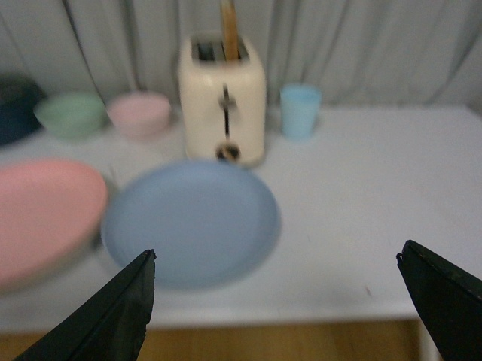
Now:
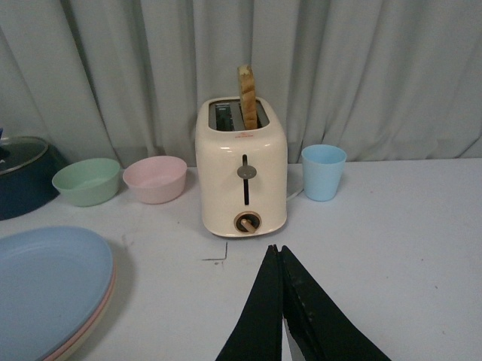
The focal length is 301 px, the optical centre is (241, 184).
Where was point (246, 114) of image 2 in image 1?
[228, 50]
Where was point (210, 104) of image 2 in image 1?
[192, 38]
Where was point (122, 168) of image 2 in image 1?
[103, 103]
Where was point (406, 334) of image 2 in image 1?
[358, 244]
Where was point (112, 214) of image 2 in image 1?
[98, 147]
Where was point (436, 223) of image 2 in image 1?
[396, 160]
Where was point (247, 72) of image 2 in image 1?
[229, 7]
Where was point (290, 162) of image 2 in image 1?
[269, 102]
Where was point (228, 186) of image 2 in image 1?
[210, 117]
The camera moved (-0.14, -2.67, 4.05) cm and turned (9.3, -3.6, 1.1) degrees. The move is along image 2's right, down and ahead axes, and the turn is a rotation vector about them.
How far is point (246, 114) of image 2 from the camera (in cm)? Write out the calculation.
Same point in image 1: (228, 50)
Lens distortion: small
With the camera's turn undone = (228, 50) rotated by (-9.3, 3.6, -1.1) degrees = (245, 105)
Parallax in y = 105 - 114 = -9 px, too small to triangulate
Estimated depth ≈ 43.8 cm
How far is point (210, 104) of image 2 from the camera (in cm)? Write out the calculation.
Same point in image 1: (192, 38)
Lens distortion: small
With the camera's turn undone = (192, 38) rotated by (-9.3, 3.6, -1.1) degrees = (212, 96)
Parallax in y = 96 - 104 = -8 px, too small to triangulate
Estimated depth ≈ 52.4 cm
